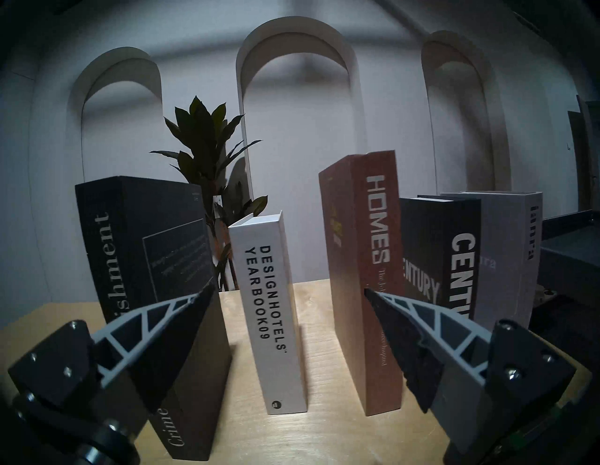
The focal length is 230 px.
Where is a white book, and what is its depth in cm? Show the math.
Location: (276, 309)
Endpoints: (245, 319), (296, 311)
Span in the image = sqrt((296 - 245)^2 + (319 - 311)^2) = 52 px
True span ≈ 5.0 cm
Distance from the camera = focal length * true span / span in the image = 230 * 5.0 / 52 = 22.1 cm
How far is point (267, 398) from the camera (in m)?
0.232
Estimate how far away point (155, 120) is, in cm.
147.8
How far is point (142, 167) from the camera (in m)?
1.513
